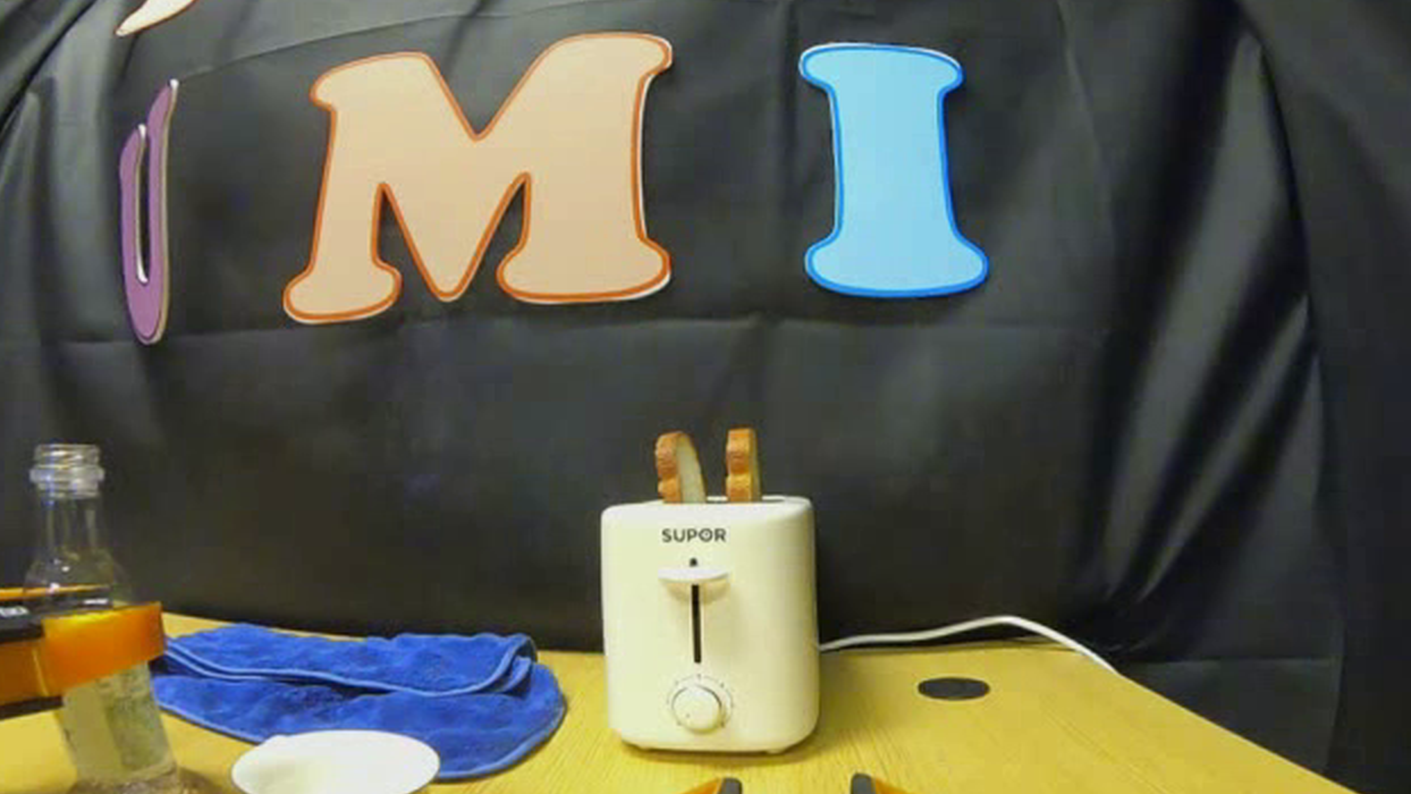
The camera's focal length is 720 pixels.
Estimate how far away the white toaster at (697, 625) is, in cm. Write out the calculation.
Actual span ≈ 13.3 cm
Endpoints: (605, 628), (818, 623)
Span in the image = √((818 - 605)² + (628 - 623)²) = 213 px
Distance = focal length · actual span / span in the image = 720 · 13.3 / 213 = 45.0 cm
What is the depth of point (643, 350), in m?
0.644
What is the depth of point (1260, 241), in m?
0.601
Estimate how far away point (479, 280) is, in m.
0.614
